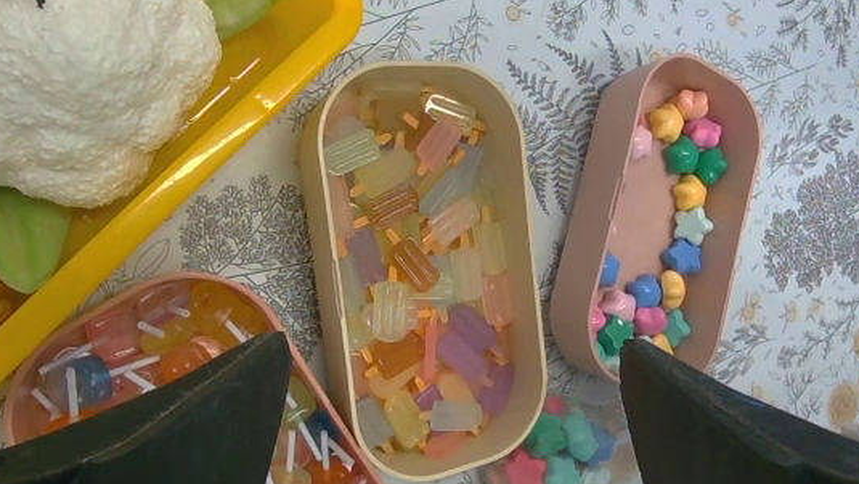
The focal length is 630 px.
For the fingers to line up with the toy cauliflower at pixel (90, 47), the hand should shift 10.7 cm to the left.
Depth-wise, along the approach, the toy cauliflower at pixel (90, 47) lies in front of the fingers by 8.6 cm.
